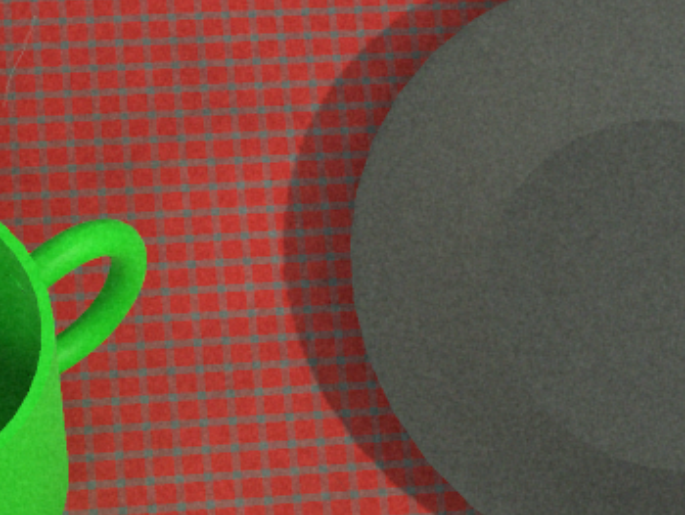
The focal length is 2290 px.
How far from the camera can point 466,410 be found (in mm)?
680

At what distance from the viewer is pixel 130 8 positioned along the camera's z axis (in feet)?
2.42

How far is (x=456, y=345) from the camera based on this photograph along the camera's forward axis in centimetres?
69.2

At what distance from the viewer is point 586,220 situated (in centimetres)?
71.8

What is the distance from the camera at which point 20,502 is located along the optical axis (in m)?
0.61
